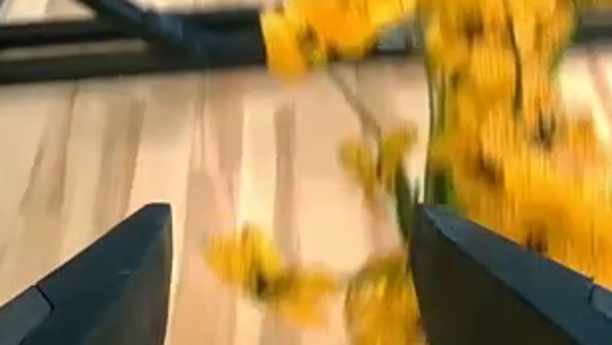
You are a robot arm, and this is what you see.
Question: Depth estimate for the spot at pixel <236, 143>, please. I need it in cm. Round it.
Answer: ~53 centimeters.

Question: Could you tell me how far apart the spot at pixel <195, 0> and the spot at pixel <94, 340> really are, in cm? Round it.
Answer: ~62 centimeters.

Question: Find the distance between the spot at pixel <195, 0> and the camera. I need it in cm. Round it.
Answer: ~65 centimeters.

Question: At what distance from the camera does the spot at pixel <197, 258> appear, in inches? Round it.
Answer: ~18 inches.

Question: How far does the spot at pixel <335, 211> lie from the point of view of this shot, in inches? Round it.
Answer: ~19 inches.

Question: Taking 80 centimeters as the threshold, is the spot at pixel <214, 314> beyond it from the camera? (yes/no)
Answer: No.

